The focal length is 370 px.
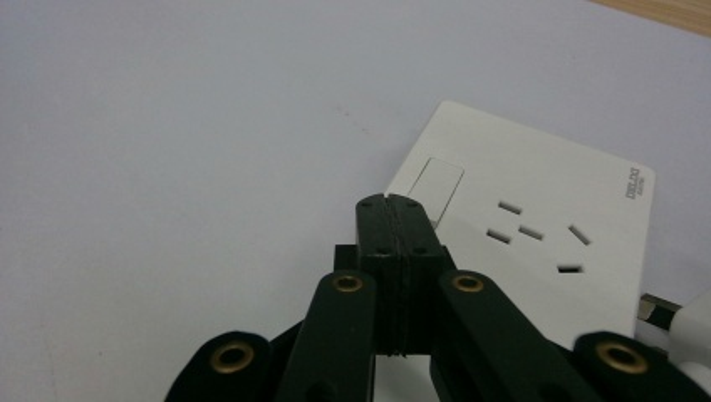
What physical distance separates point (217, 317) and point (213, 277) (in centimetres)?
1.6

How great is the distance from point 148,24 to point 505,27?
9.25 inches

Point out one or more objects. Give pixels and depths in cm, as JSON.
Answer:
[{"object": "rocker switch", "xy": [440, 183], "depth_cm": 13.3}, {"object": "socket", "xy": [534, 233], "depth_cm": 12.1}, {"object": "white plug", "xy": [688, 330], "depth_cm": 9.6}]

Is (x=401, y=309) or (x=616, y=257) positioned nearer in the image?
(x=401, y=309)

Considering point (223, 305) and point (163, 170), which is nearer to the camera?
point (223, 305)

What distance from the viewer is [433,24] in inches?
9.09

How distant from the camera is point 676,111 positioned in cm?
18.1

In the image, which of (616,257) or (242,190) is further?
(242,190)

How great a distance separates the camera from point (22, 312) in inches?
5.41

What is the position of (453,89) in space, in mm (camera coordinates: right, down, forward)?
(53, -60, 196)

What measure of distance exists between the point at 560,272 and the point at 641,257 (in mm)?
26

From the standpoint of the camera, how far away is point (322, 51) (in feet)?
0.72

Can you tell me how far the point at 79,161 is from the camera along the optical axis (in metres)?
0.18

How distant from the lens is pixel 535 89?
19.4 centimetres

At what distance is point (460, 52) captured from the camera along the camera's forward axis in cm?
21.4

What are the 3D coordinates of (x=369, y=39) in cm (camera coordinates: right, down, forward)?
(0.9, -10.0, 22.4)

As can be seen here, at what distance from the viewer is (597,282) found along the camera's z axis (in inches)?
4.37

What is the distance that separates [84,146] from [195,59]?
0.263ft
